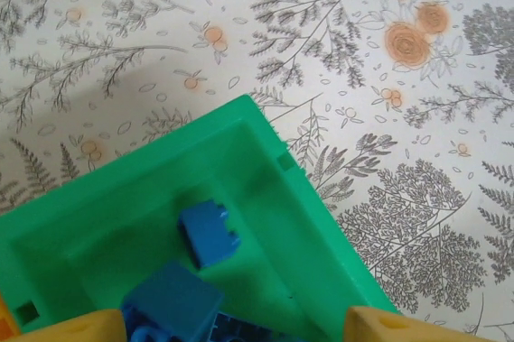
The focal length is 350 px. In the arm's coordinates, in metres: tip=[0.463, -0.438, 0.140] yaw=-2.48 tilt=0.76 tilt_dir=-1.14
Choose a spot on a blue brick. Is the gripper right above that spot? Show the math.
Blue brick: at (169, 311)
Spot straight below the gripper: (203, 314)
Gap right in the picture: about -0.015 m
Gap up in the picture: about 0.002 m
Picture right, in the arm's axes = (cos(yaw), sin(yaw)) = (cos(-2.48), sin(-2.48)) = (-0.789, -0.614)
Picture up, in the arm's axes = (-sin(yaw), cos(yaw)) = (0.614, -0.789)
Move = gap right * picture right + gap up * picture up = -0.015 * (-0.789, -0.614) + 0.002 * (0.614, -0.789) = (0.013, 0.008) m
New position = tip + move = (0.463, -0.438) + (0.013, 0.008) = (0.476, -0.430) m
Length of the move = sqrt(0.013^2 + 0.008^2) = 0.015 m
Lined up (within 0.02 m)? 0.015 < 0.02, so yes
